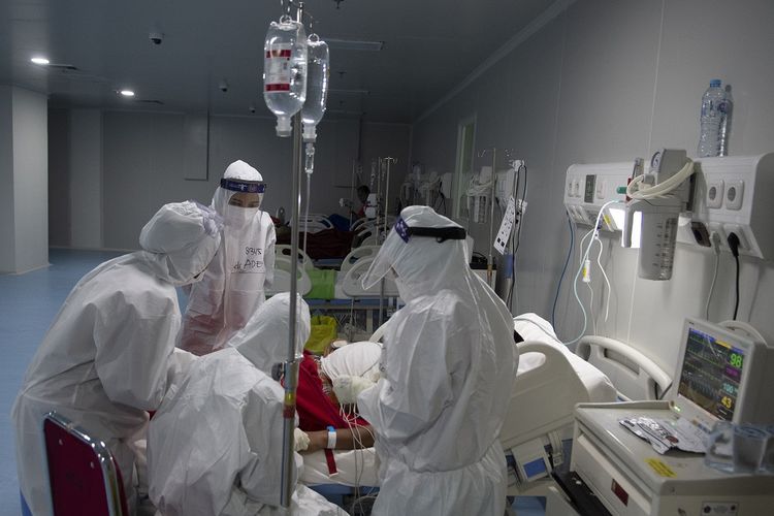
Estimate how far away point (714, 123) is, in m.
1.840
